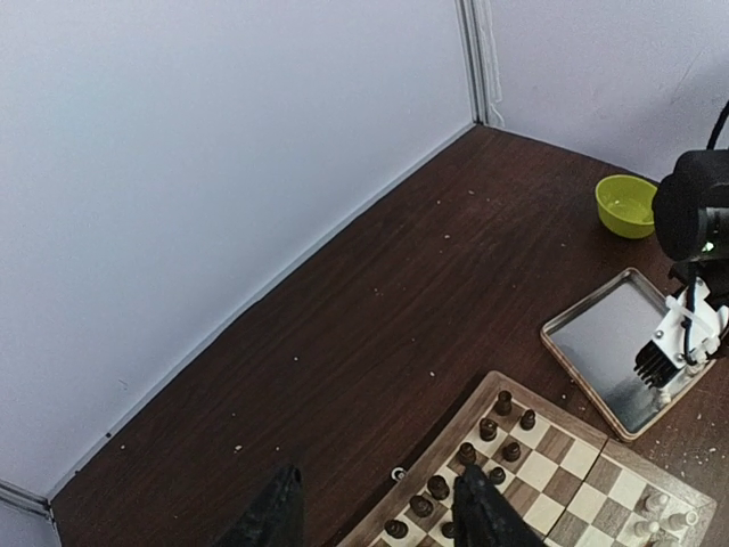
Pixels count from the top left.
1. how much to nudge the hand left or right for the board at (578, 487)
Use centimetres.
18.2 cm right.
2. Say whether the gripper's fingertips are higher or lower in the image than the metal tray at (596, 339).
The gripper's fingertips are lower in the image.
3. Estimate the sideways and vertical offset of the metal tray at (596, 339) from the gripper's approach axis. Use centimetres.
Move 25.6 cm right and 13.4 cm down.
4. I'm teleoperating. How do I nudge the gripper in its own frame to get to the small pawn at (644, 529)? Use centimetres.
It's 23.8 cm right, 20.9 cm down and 6.5 cm forward.
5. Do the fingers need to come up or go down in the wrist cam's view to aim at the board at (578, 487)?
The gripper should go down.
